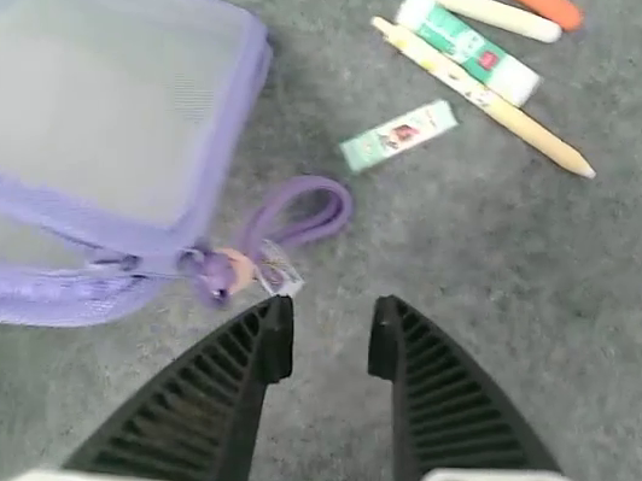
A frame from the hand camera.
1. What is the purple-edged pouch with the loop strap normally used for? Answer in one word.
Storage
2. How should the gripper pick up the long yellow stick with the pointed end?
Grip it gently around the middle.
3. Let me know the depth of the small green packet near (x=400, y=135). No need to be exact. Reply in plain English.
Relative to the camera, the small green packet near (x=400, y=135) sits at a depth of 285 millimeters.
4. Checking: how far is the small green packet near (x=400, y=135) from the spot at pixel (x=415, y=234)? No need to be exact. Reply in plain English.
The 3D distance between the small green packet near (x=400, y=135) and the spot at pixel (x=415, y=234) comes to 53 millimeters.
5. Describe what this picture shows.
A black two-fingered gripper is above a grey surface with a purple-trimmed pouch, a small green and white item, and several pen-like sticks beside a green and white tube.
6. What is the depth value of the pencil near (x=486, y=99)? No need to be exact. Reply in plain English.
From the lens, the pencil near (x=486, y=99) is about 282 millimeters away.
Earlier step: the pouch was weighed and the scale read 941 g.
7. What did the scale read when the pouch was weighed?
The scale read 941 g.
